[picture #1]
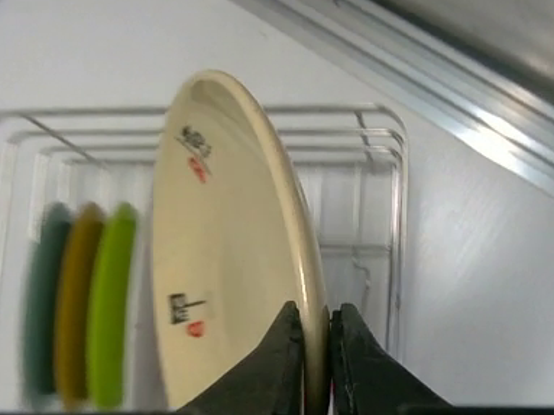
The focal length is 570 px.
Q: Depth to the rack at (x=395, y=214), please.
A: 16.9in
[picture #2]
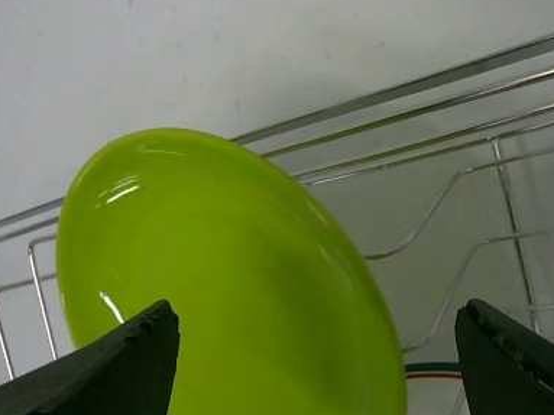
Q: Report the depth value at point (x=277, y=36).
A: 11.6in
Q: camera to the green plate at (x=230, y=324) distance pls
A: 8.0in
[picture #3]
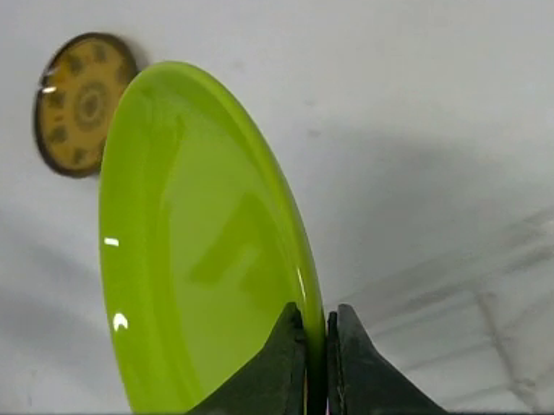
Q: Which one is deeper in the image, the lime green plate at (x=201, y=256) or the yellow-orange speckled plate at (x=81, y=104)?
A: The yellow-orange speckled plate
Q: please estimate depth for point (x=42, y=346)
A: 26.4in
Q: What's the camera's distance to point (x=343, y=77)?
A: 18.2in
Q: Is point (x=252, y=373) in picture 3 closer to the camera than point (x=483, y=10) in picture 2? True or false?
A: True
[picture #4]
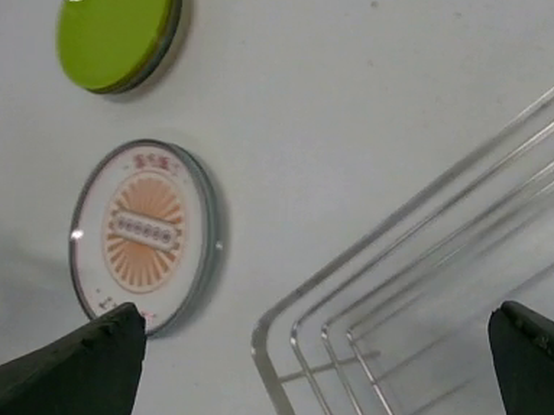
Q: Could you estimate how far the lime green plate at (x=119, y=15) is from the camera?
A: 22.0in
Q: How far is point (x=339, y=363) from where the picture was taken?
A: 15.6in
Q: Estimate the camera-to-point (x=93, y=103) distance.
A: 24.2in
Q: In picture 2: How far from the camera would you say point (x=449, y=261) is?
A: 10.0in
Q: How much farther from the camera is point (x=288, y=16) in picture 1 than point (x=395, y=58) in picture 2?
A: 9.1in
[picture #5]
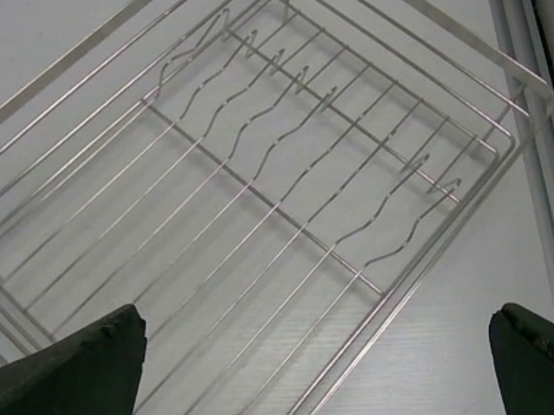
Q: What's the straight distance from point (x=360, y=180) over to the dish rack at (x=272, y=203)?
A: 3.2in
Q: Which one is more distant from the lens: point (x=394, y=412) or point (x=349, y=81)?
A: Point (x=349, y=81)
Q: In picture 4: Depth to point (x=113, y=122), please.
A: 23.3in
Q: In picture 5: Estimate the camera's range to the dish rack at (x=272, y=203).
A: 19.7in
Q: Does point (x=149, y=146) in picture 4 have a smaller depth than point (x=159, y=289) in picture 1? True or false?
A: False
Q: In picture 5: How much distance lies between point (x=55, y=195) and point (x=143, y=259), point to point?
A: 3.9in
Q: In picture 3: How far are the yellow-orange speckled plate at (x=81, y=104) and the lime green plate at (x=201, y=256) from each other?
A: 18.1in
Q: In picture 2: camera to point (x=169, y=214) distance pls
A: 7.9in
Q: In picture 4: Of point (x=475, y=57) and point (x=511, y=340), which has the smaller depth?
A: Point (x=511, y=340)
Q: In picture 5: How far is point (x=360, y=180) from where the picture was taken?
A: 20.0in
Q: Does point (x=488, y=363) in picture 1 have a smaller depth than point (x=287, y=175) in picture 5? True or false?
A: True
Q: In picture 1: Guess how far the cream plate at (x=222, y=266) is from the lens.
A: 8.0in
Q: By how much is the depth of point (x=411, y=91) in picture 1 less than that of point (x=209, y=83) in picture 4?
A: 3.0in
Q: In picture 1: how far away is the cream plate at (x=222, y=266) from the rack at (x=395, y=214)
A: 9.9in
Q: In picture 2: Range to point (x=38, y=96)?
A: 16.9in
